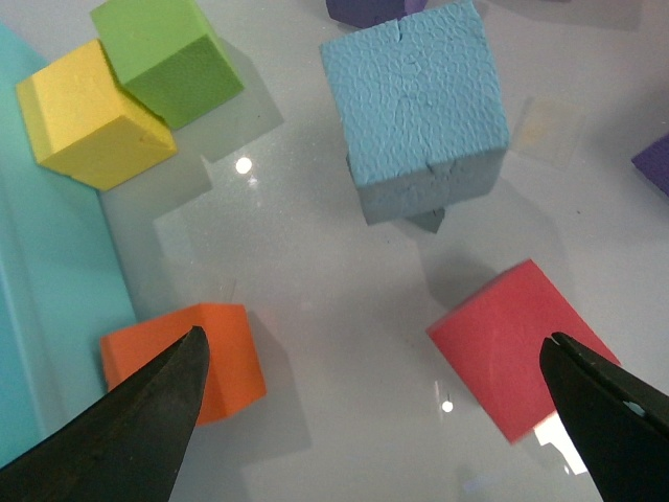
Tool tip moves 100 millimetres along its heading. Still short of the resting block at (491, 337) afterwards?
No.

Camera view: the resting block at (491, 337) left or right of the gripper?
right

